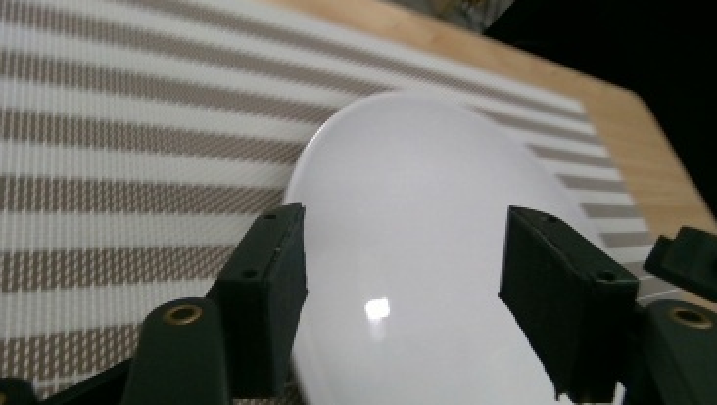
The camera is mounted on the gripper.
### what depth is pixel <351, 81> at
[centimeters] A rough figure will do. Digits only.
22

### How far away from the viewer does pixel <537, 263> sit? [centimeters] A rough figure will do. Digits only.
8

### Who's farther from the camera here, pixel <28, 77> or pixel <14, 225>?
pixel <28, 77>

